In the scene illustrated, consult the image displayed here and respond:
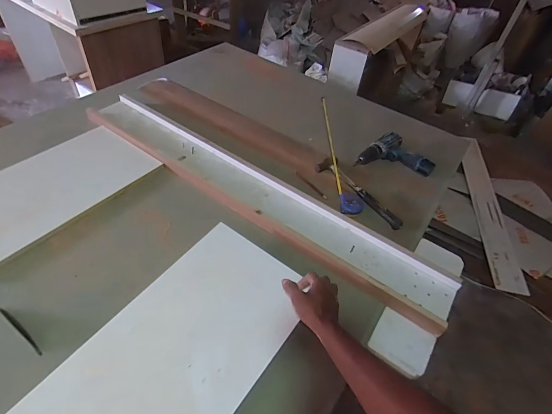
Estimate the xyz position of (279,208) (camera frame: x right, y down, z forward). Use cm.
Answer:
(1.0, 0.3, 91.1)

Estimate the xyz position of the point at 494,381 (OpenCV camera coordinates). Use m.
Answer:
(1.006, 0.803, 1.500)

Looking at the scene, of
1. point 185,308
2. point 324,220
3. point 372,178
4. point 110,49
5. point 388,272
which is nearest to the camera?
point 185,308

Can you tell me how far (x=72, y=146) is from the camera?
39.45 inches

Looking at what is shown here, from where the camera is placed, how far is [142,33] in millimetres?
2292

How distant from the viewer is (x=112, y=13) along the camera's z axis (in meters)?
2.045

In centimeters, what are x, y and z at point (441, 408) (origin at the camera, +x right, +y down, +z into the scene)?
(20.1, 24.5, 39.5)

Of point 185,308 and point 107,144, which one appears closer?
point 185,308

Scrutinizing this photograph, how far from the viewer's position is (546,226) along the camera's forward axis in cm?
186.2

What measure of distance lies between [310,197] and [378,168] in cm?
29.5

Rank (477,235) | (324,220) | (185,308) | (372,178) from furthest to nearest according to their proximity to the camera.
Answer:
(477,235)
(372,178)
(324,220)
(185,308)

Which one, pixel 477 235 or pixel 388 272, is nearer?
pixel 388 272

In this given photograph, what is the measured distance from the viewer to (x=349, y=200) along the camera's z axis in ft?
3.077

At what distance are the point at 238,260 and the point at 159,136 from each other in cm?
58.5

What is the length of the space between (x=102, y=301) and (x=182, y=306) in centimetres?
19.6

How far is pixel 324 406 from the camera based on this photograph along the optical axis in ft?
1.876

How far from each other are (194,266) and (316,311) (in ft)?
0.953

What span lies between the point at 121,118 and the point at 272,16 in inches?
77.25

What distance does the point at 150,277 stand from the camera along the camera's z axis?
0.753 metres

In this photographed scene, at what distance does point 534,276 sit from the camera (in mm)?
1613

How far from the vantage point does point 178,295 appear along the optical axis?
2.171ft

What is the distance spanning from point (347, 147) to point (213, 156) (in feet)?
1.495

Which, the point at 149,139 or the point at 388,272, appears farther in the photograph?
the point at 149,139
